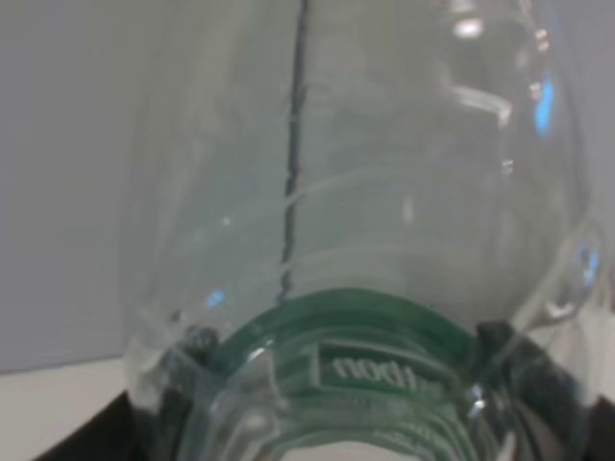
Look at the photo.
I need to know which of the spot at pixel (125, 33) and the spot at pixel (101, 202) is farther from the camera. The spot at pixel (101, 202) is farther.
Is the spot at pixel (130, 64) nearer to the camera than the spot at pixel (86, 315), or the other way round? the spot at pixel (130, 64)
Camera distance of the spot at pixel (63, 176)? Its depth is about 24.8 cm.
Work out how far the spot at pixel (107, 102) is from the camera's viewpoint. Its depth is about 23.5 cm.
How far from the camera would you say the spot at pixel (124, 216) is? Maybe 26.7 cm.
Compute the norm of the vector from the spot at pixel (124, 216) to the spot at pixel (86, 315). About 5.1 cm apart.
